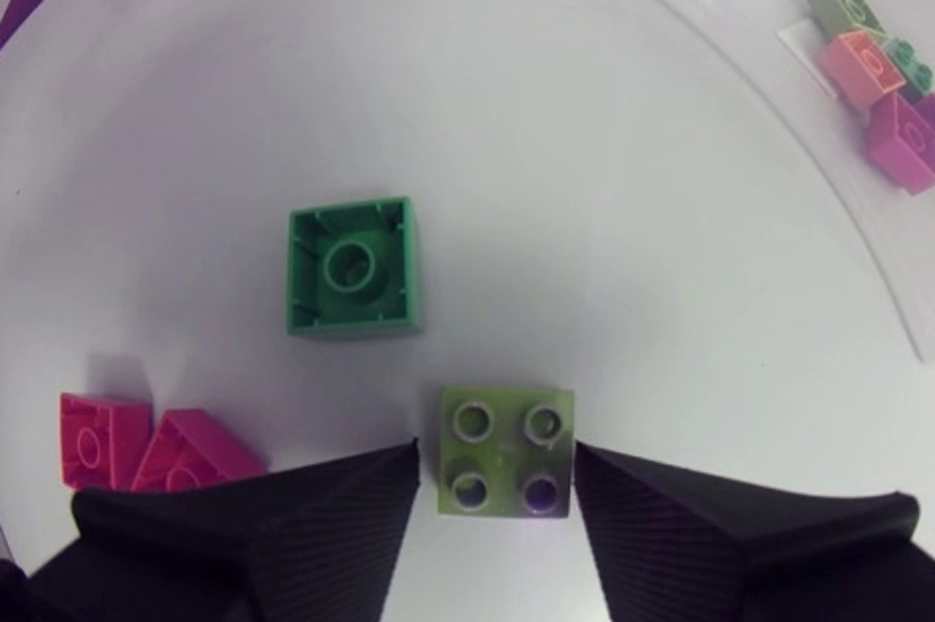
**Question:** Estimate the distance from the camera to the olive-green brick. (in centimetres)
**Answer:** 10.2 cm

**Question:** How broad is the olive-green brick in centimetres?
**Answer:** 3.1 cm

